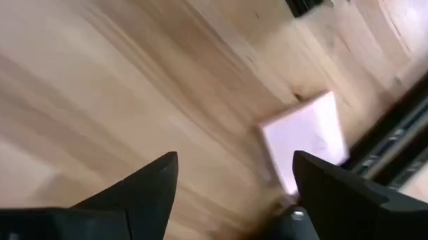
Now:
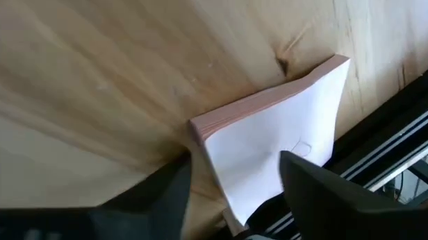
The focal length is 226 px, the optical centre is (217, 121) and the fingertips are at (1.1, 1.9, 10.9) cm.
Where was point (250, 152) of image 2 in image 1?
[289, 142]
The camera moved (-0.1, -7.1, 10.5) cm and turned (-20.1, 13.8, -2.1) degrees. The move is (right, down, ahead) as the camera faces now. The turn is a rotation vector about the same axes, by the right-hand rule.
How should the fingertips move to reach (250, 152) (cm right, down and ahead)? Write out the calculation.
Same point in image 1: (289, 142)
Lens distortion: small
With the camera's turn undone = (289, 142) rotated by (20.1, -13.8, 2.1) degrees = (234, 63)
Disparity in y = 63 - 152 = -89 px
Pixels from centre = 63 - 121 = -58 px
Depth = (focal length * move down - pixels from centre * move ahead) / disparity = (226 * (-7.1) - (-58) * 10.5) / (-89) = (-1604.6 - (-609)) / (-89) = -995.6 / (-89) = 11.2 cm
Right of the camera = (x - centre x) * depth / focal length = (250 - 217) * 11.2 / 226 = 1.6 cm
Down from the camera = (y - centre y) * depth / focal length = (152 - 121) * 11.2 / 226 = 1.5 cm
From the fingertips = (right, down, depth) - fingertips = (1.6, 1.5, 11.2) - (1.1, 1.9, 10.9) = (0.5, -0.4, 0.3) cm
Between the fingers? yes
